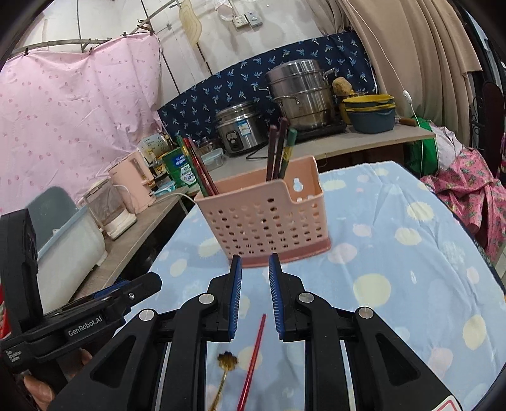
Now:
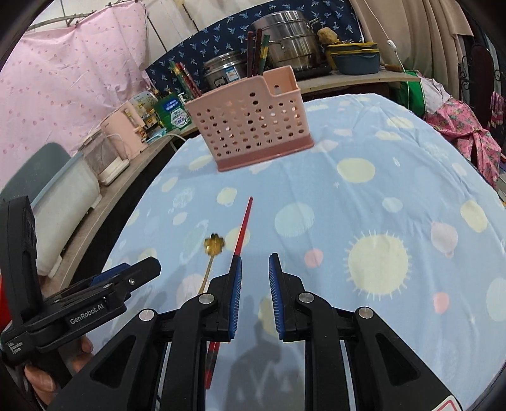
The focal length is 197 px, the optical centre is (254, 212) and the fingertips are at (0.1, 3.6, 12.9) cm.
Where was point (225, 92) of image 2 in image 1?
[240, 195]
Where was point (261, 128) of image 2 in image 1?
[278, 234]
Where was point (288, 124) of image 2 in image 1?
[307, 230]
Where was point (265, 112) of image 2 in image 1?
[283, 219]
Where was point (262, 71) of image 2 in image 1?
[283, 172]
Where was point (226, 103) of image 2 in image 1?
[241, 207]
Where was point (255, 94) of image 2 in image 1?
[273, 200]
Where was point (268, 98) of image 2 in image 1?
[288, 205]
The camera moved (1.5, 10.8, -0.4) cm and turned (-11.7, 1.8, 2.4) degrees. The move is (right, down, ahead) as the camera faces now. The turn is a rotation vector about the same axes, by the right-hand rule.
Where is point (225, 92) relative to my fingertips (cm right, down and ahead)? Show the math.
In image 1: (240, 195)
Lens distortion: too large to triangulate
Depth by eye ≈ 25.6 cm
Right of the camera ≈ -4.4 cm
Down from the camera ≈ -18.2 cm
Offset = (right, down, depth) - fingertips = (-4.4, -18.2, 25.6) - (0.1, 3.6, 12.9) = (-4.5, -21.8, 12.7) cm
Between the fingers? no
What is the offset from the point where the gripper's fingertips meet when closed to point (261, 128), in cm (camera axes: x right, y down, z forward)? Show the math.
In image 1: (278, 234)
Lens distortion: too large to triangulate
Depth by eye ≈ 30.0 cm
Right of the camera ≈ 1.2 cm
Down from the camera ≈ -13.6 cm
Offset = (right, down, depth) - fingertips = (1.2, -13.6, 30.0) - (0.1, 3.6, 12.9) = (1.1, -17.2, 17.1) cm
Between the fingers? no
